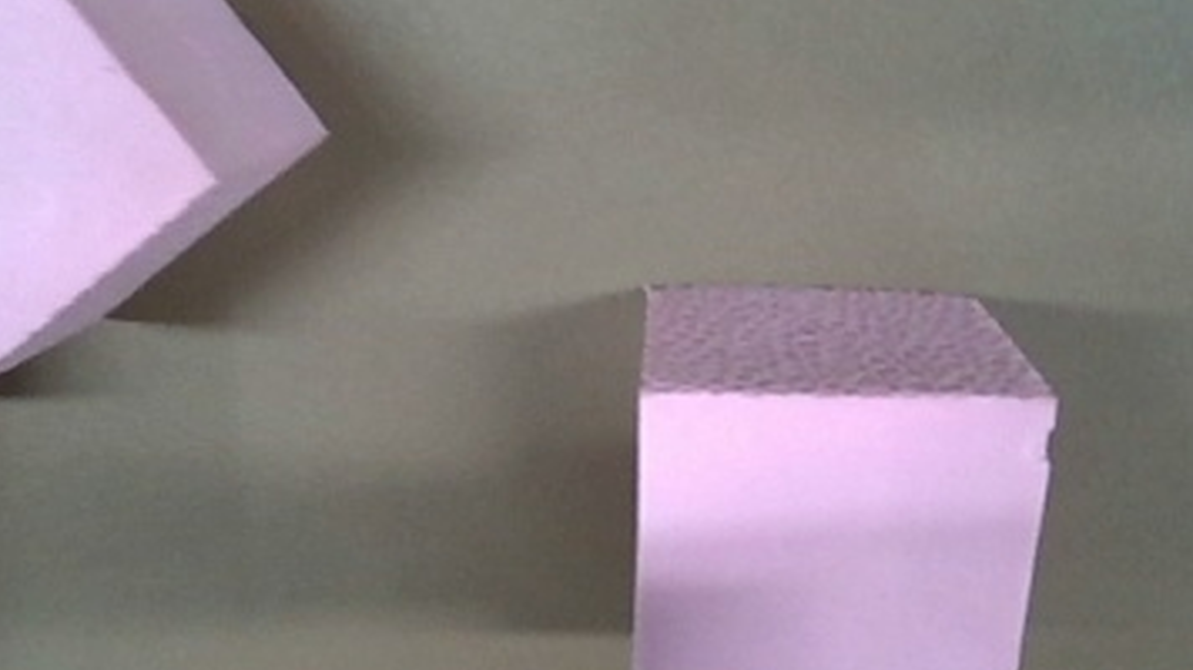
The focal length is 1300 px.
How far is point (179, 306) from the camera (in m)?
0.249
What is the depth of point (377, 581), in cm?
26.3
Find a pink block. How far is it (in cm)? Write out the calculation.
Pixel: (842, 443)
Endpoints: (640, 526), (1035, 540)
Span in the image = √((1035 - 640)² + (540 - 526)²) = 395 px
Physical span ≈ 5.8 cm
Distance from the camera = focal length × physical span / span in the image = 1300 × 5.8 / 395 = 19.1 cm
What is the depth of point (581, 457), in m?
0.254
